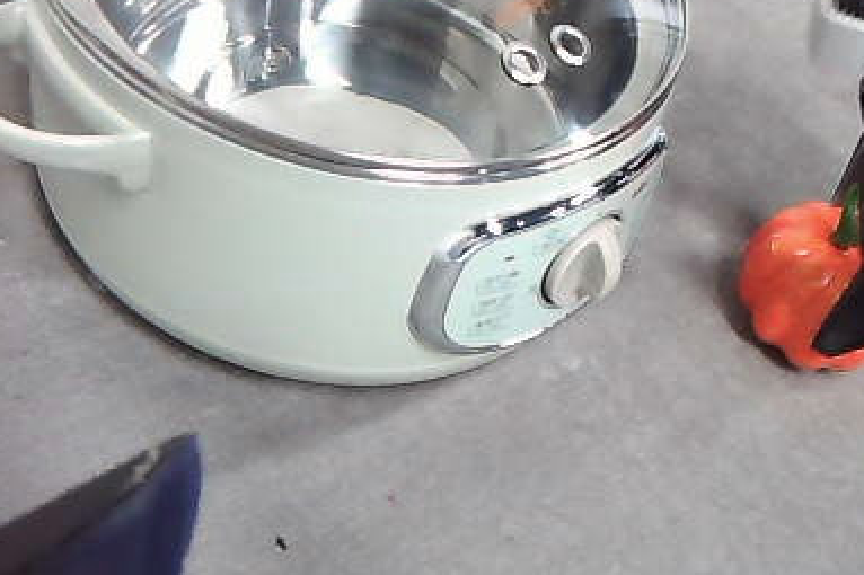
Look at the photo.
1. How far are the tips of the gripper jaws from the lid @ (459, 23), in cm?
37 cm
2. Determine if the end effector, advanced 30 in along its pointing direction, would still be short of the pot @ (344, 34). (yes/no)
no
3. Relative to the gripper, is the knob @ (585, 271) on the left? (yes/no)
no
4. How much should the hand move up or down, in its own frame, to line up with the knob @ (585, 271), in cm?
6 cm down
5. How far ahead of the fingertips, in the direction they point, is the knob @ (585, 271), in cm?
23 cm
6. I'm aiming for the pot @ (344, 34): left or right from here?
left
